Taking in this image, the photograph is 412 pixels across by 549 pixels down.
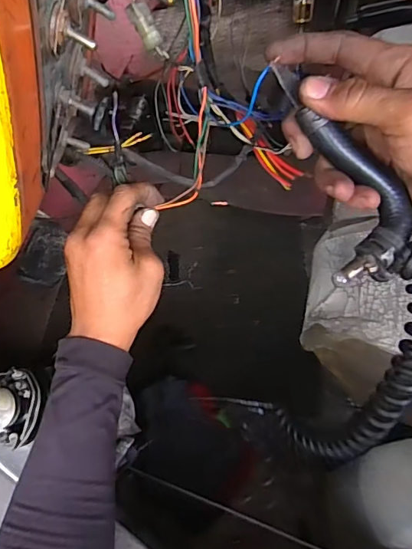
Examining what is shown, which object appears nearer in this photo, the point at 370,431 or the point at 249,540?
the point at 370,431

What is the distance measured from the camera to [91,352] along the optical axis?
349 mm

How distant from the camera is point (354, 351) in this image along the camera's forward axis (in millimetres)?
388

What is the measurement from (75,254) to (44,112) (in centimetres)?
12.5

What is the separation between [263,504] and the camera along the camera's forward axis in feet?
1.994

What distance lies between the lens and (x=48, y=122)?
26.4 cm

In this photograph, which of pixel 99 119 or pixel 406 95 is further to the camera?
pixel 99 119

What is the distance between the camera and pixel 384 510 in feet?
1.470

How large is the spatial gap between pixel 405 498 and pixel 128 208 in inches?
12.96

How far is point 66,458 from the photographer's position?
0.332 meters

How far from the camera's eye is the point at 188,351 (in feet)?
2.351

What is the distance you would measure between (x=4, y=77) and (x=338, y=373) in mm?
358

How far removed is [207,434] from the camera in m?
0.637

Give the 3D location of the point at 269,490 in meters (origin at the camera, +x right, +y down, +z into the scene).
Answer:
(0.076, 0.267, 0.618)

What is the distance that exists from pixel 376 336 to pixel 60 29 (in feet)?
1.008

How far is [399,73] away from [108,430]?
31.0 centimetres

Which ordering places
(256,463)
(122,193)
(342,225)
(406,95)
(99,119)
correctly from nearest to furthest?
(406,95), (99,119), (122,193), (342,225), (256,463)

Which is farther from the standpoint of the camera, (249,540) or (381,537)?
(249,540)

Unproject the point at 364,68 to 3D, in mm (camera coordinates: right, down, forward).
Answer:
(95, -127, 280)

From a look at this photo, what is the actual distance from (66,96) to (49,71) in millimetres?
30

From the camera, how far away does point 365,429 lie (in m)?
0.358

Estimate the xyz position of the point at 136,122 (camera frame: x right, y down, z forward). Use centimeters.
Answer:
(-16.3, -35.4, 101.7)

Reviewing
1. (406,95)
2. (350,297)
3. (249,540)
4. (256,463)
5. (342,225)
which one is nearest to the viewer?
(406,95)
